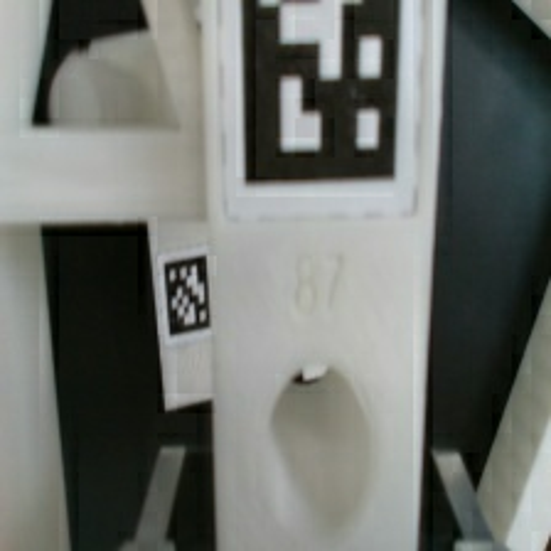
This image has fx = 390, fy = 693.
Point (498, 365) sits 222mm from the camera.
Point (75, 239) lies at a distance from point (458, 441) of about 224mm.
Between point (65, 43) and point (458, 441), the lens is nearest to point (65, 43).
